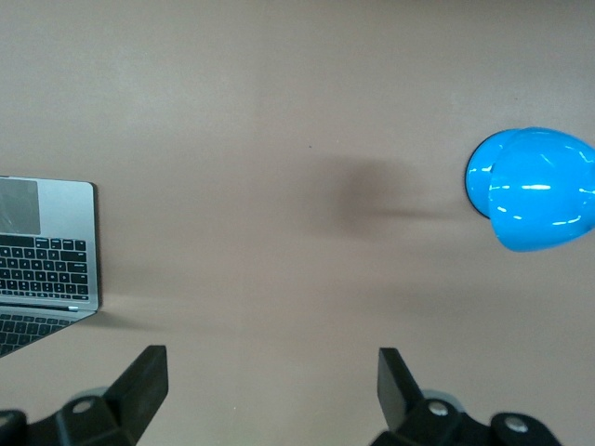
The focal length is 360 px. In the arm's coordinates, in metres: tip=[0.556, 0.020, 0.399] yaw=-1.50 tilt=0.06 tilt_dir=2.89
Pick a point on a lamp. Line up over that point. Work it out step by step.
Lamp: at (530, 177)
Spot straight below the gripper: (294, 219)
Offset right in the image ≈ 0.208 m
Offset up in the image ≈ 0.073 m
Image right, in the arm's axes = (cos(yaw), sin(yaw)) = (cos(-1.50), sin(-1.50)) = (0.071, -0.997)
Image up, in the arm's axes = (-sin(yaw), cos(yaw)) = (0.997, 0.071)
Move = offset right × image right + offset up × image up = 0.208 × (0.071, -0.997) + 0.073 × (0.997, 0.071) = (0.088, -0.202) m
New position = tip + move = (0.556, 0.020) + (0.088, -0.202) = (0.644, -0.182) m
Length of the move = √(0.088² + (-0.202)²) = 0.220 m
Lined up to begin with (within 0.02 m)? 0.220 ≥ 0.02, so no
